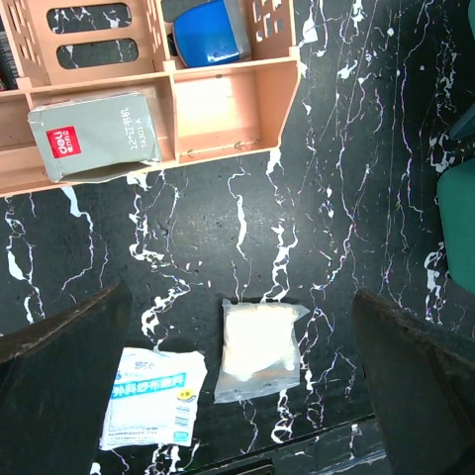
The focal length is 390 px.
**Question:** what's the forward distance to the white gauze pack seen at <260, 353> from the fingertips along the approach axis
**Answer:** 8.4 centimeters.

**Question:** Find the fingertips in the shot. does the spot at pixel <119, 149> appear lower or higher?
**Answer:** Higher.

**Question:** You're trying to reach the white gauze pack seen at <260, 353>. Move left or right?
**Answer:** Right.

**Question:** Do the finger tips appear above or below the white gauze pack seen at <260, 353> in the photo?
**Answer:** Above.

